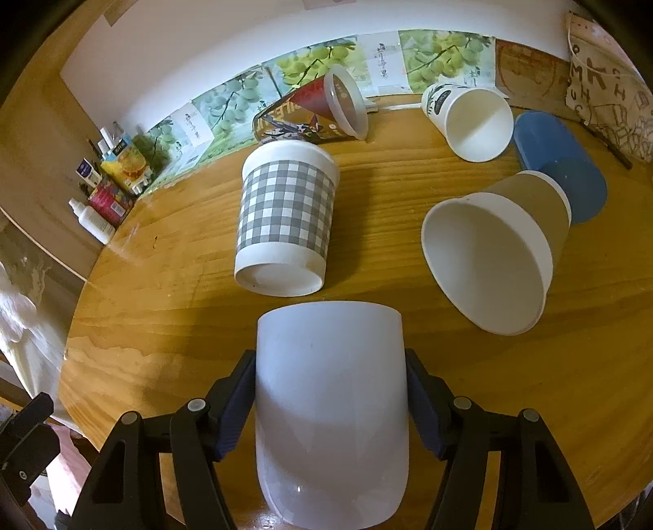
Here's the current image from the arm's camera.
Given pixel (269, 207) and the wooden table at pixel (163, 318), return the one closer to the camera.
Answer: Should be pixel (269, 207).
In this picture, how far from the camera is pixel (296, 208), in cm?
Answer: It's roughly 12.9 cm from the lens.
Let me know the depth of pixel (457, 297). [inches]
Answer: About 5.0 in from the camera.
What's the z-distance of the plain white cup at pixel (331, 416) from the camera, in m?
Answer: 0.073 m.
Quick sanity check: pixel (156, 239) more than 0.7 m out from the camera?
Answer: Nope
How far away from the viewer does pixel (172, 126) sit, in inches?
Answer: Estimated at 13.8 in.
